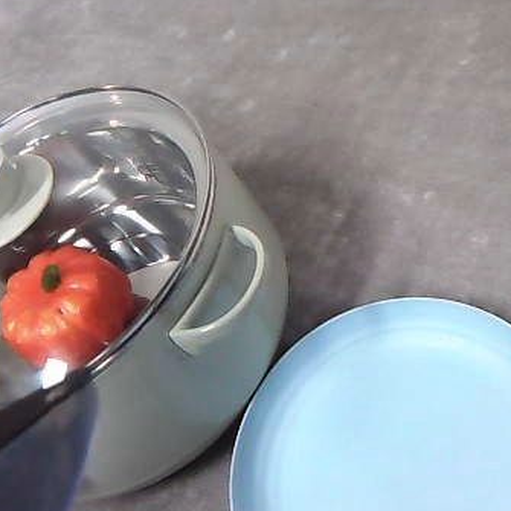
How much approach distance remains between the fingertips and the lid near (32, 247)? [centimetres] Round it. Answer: 34 cm.
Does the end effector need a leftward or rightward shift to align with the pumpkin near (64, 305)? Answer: Confirmed: left.
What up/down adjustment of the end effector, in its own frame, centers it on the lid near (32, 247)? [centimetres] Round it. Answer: Move 10 cm down.
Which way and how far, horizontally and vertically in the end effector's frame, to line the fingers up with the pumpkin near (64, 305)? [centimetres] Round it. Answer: Move 15 cm left and 11 cm down.
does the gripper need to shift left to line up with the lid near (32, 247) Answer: yes
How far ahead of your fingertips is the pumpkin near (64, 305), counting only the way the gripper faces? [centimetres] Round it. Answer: About 26 cm along the axis.
